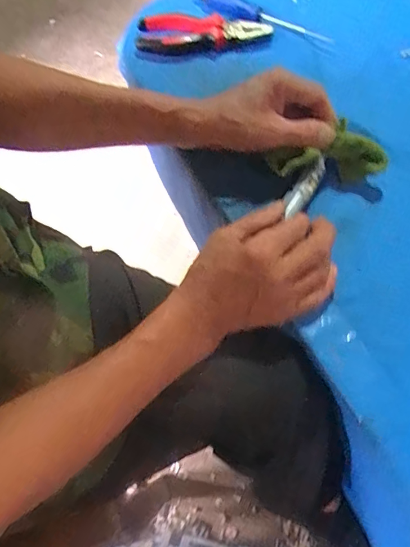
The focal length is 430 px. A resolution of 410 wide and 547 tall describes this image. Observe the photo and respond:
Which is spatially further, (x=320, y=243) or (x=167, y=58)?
(x=167, y=58)

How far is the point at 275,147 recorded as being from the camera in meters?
0.41

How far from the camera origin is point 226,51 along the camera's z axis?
515mm

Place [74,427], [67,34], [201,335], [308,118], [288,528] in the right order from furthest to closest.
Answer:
[67,34] → [288,528] → [308,118] → [201,335] → [74,427]

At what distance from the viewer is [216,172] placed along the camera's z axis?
434mm

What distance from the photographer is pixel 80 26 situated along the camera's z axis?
1.49 meters

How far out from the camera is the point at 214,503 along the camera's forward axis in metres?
0.90

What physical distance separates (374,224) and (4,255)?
1.100ft

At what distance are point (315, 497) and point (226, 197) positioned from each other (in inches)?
20.92

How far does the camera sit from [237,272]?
35.8 centimetres

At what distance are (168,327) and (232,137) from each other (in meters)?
0.19

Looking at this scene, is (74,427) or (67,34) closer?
(74,427)

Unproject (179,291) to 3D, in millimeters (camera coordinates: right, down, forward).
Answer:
(-22, 16, 385)

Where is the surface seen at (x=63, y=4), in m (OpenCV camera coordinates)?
(-0.487, -0.927, 1.493)

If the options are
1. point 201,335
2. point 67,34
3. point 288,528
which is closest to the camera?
point 201,335

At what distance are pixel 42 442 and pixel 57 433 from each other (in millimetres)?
11

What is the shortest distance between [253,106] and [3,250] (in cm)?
25.3

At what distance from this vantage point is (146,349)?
360 mm

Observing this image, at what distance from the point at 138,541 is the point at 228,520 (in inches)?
7.29

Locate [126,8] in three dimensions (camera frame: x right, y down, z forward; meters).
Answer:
(-0.274, -0.927, 1.515)

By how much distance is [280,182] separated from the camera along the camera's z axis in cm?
42.2

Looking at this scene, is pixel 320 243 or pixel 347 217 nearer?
pixel 320 243

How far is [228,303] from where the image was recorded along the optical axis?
368 millimetres
